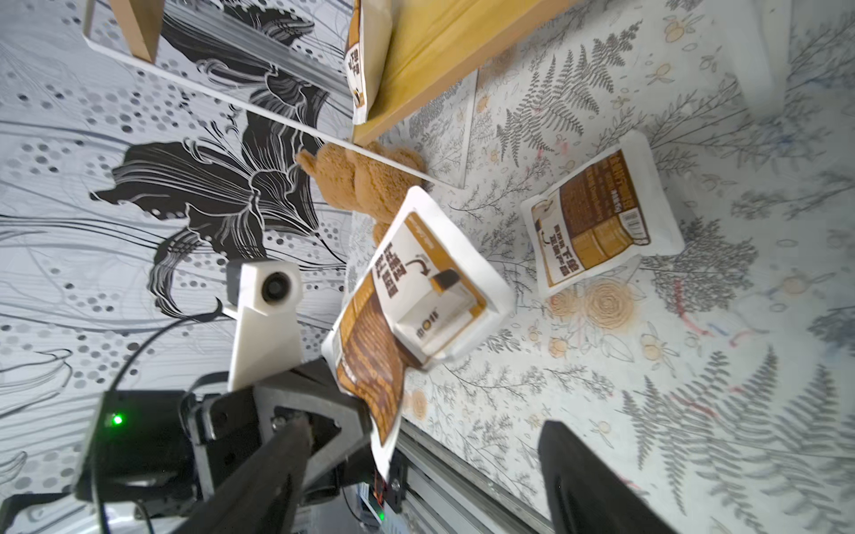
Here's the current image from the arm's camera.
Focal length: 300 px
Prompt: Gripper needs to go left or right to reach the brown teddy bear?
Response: left

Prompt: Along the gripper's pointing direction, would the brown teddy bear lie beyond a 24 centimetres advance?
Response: yes

